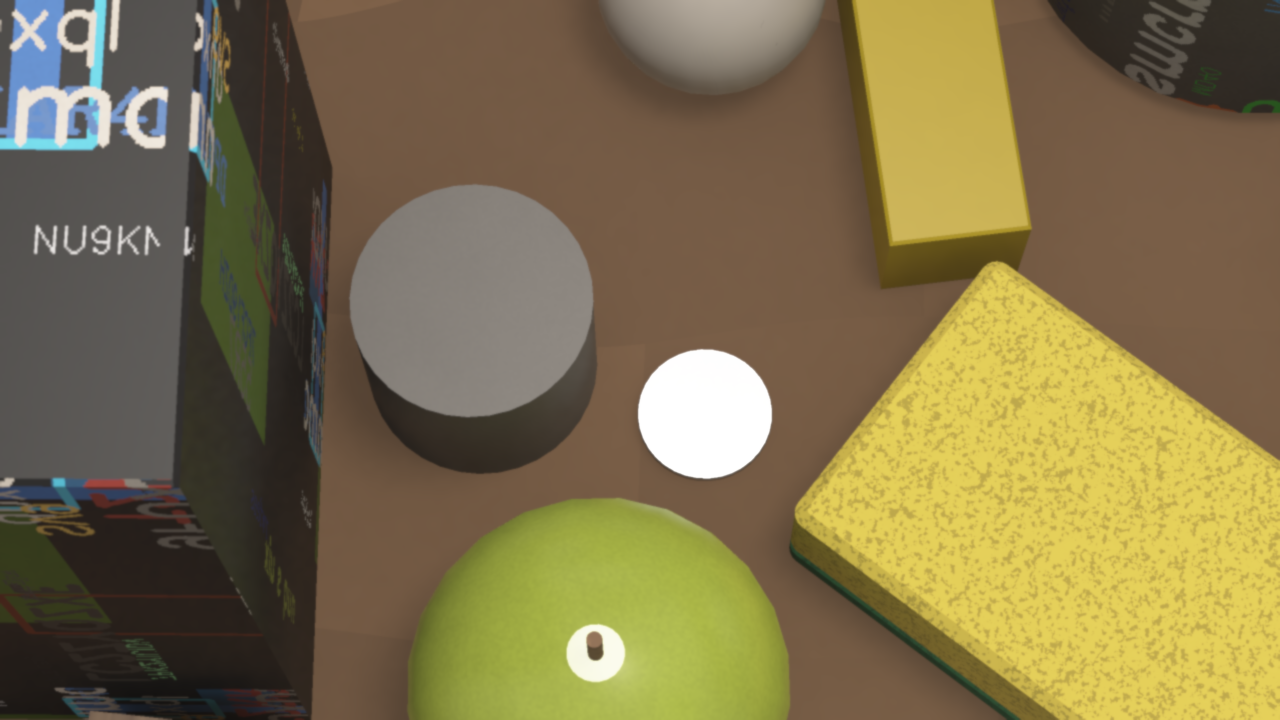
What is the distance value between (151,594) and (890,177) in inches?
6.20

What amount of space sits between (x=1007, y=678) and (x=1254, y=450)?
5.5 centimetres

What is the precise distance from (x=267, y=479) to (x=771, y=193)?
128 mm

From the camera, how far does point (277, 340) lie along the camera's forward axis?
49.5 centimetres

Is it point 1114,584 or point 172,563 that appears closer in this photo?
point 172,563

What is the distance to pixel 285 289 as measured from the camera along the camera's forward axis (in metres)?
0.51

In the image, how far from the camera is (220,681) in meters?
0.51

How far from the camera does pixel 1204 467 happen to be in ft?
1.74

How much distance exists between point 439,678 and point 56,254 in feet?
0.41

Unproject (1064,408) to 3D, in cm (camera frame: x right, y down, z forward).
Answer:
(6.9, 0.8, 53.4)

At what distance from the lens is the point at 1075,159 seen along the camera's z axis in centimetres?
57.5

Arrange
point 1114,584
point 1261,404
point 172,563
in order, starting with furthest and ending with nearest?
point 1261,404, point 1114,584, point 172,563

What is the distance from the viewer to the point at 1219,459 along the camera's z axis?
20.91 inches

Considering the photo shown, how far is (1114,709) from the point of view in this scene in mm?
520

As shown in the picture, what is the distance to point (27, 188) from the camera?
407 millimetres

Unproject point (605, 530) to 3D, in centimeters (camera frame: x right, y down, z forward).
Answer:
(-0.5, 2.6, 50.6)

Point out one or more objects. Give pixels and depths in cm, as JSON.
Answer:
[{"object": "cylinder", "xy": [476, 328], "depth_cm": 52.9}]

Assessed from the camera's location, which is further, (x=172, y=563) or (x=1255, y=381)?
(x=1255, y=381)
